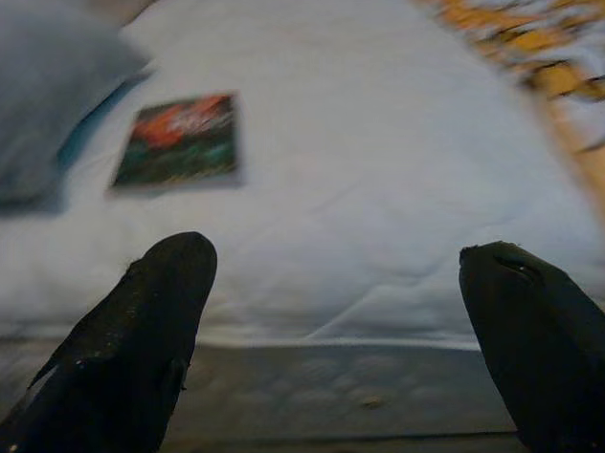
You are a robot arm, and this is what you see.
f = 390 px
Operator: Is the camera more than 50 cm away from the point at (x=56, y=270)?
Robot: no
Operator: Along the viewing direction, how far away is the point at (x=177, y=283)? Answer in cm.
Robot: The point at (x=177, y=283) sits about 7.8 cm away.
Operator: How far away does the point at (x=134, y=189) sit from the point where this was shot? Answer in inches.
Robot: About 16.8 in from the camera.
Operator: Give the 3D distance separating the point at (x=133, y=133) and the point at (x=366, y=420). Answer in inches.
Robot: About 18.6 in, straight-line.
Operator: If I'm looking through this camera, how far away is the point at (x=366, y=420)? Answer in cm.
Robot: Looks like 49.4 cm.
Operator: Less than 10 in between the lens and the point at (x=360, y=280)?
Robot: no
